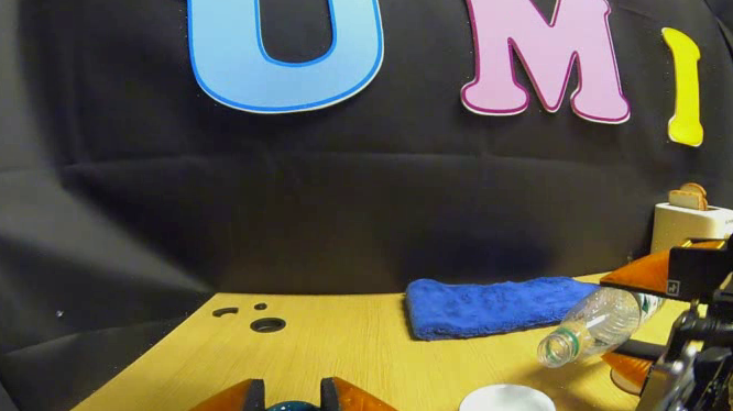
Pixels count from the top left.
**Report the depth value at the point at (x=381, y=148).
(A) 50.3 cm (B) 27.7 cm**
(A) 50.3 cm

**how far away is the point at (x=431, y=288) from the point at (x=482, y=77)
(A) 39.0 cm (B) 8.1 cm (C) 17.8 cm**
(A) 39.0 cm

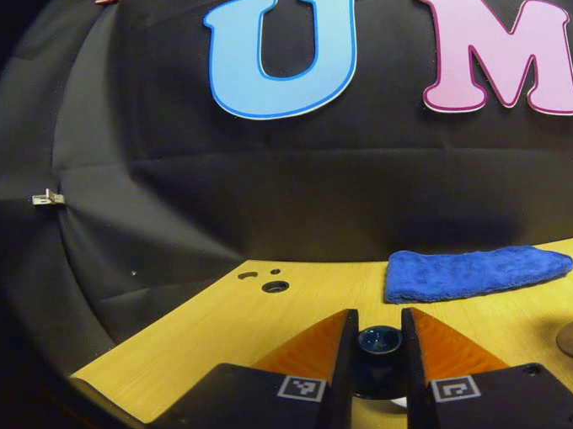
**Report the depth value at the point at (x=411, y=68).
(A) 120.6 cm (B) 34.0 cm (C) 79.1 cm (D) 51.9 cm**
(B) 34.0 cm

**how far away is the point at (x=411, y=68) from the point at (x=505, y=202)
(A) 23.8 cm (B) 33.7 cm**
(B) 33.7 cm

